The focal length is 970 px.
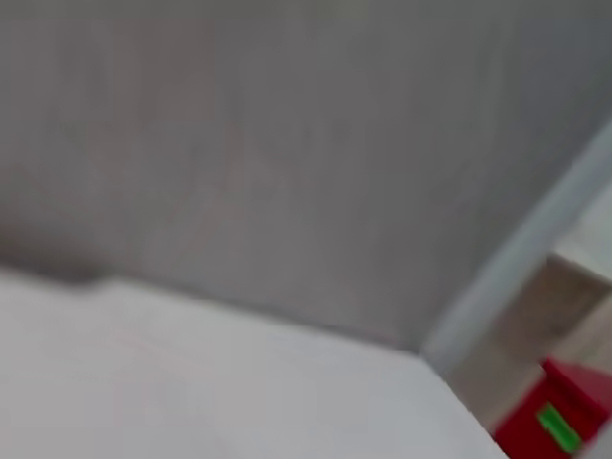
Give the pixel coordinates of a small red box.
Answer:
[557, 423]

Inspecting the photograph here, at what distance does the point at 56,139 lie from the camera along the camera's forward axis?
512 millimetres

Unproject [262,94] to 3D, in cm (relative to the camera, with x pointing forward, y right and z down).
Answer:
(55.9, -2.5, -7.8)

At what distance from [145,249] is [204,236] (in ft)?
0.13

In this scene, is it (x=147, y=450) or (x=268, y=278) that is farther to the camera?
(x=268, y=278)

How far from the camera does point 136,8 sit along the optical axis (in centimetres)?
48.6

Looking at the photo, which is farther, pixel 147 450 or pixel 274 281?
pixel 274 281

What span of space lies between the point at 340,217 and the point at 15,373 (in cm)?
27.1

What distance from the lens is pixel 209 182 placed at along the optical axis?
584mm

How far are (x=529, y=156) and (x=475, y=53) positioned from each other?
12.7 centimetres

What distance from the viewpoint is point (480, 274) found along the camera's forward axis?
79.7cm

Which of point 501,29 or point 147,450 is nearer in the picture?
point 147,450

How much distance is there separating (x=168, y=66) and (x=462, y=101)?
0.22 meters

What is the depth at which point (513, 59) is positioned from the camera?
2.108 ft

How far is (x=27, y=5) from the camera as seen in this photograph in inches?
18.19

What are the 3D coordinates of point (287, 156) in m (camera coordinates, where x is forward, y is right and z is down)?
(0.600, -0.011, -0.045)

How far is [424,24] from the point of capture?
58.6 centimetres

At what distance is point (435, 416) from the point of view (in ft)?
2.53
